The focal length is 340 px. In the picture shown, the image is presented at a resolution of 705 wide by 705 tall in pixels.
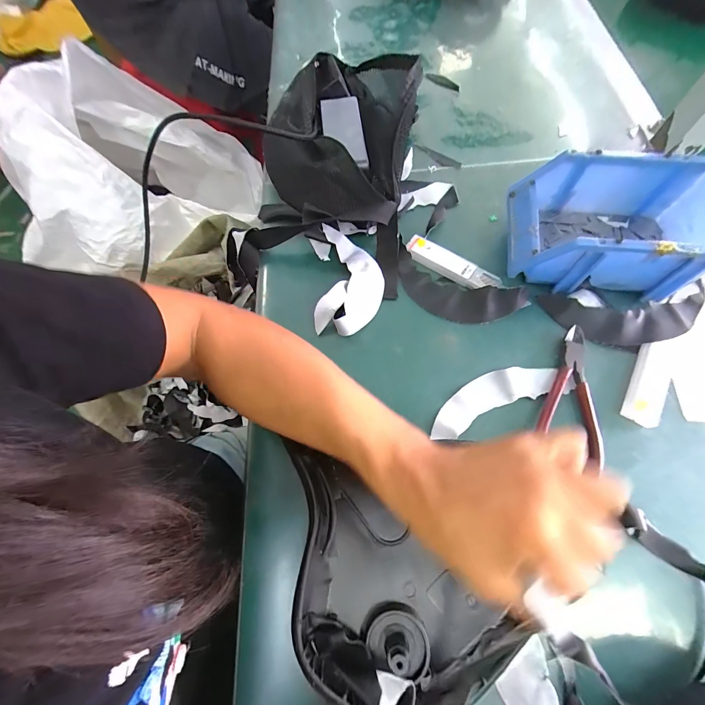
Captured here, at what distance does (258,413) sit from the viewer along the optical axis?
0.811 ft

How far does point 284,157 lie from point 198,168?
0.797 metres

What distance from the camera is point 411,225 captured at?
0.412 metres

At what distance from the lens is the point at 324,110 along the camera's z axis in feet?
1.371

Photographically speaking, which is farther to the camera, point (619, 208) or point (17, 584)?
point (619, 208)

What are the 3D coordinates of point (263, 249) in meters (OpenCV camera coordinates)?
(-0.105, -0.121, 0.401)

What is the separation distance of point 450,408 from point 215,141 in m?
1.157

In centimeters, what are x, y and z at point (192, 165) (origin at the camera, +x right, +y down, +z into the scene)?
(-48.1, -56.1, 101.5)

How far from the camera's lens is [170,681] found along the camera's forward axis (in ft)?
0.567

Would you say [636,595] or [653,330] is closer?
[636,595]

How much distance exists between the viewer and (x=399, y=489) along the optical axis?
0.199 metres

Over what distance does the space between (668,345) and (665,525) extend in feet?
0.527

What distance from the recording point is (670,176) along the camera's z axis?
34.4 centimetres

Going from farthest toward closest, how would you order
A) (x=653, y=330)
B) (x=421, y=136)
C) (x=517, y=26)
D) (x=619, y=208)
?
1. (x=517, y=26)
2. (x=421, y=136)
3. (x=619, y=208)
4. (x=653, y=330)

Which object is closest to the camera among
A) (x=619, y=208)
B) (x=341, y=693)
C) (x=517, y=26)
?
(x=341, y=693)

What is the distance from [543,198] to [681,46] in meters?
0.585

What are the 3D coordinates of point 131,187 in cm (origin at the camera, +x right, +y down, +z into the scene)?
(-56.2, -42.0, 86.2)

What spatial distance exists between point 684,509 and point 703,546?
0.027 meters

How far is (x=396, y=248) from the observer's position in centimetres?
38.6

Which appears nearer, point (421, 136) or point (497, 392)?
point (497, 392)

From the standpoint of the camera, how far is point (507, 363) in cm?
33.3

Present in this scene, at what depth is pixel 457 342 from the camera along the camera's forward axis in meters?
0.347

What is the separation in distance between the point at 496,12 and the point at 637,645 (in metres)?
0.953
